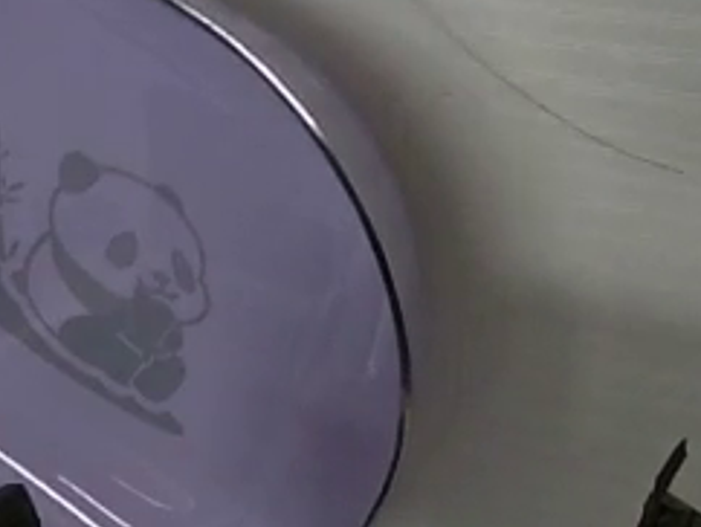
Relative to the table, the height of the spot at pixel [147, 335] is 0 mm.
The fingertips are 41 mm off the table.
